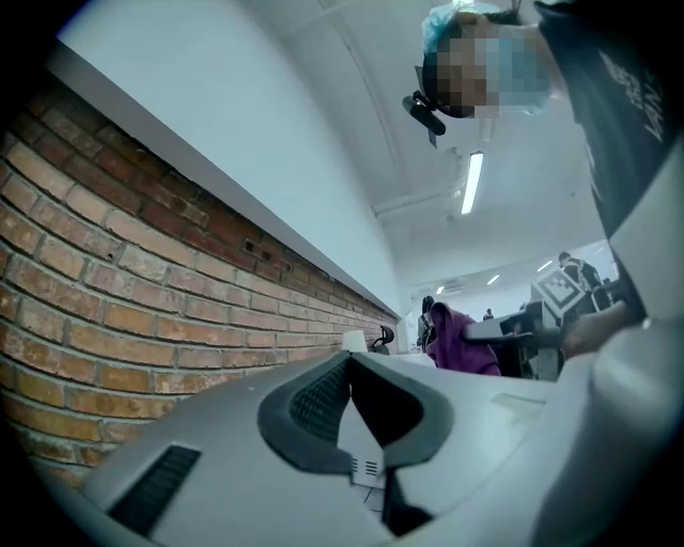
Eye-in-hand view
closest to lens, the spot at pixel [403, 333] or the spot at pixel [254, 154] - The spot at pixel [254, 154].
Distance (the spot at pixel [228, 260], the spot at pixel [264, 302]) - 7.3 in.
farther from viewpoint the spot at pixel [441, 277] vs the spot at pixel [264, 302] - The spot at pixel [441, 277].
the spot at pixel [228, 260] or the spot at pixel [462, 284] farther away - The spot at pixel [462, 284].
